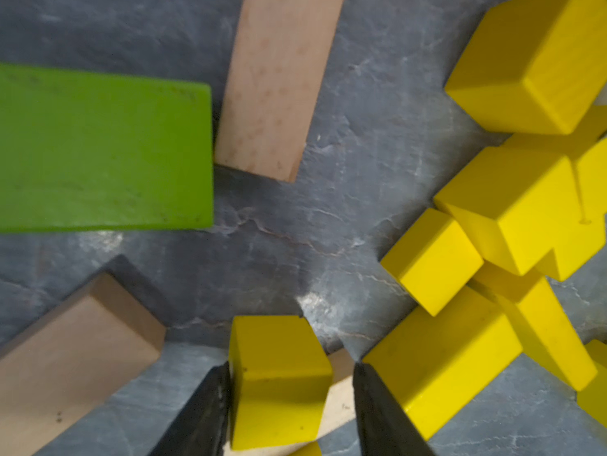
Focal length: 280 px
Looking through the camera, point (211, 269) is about 9.9 centimeters away.
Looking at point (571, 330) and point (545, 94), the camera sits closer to point (545, 94).
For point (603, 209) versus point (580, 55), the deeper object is point (603, 209).
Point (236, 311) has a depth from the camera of 10.8 centimeters.
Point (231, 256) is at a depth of 10.0 centimeters.
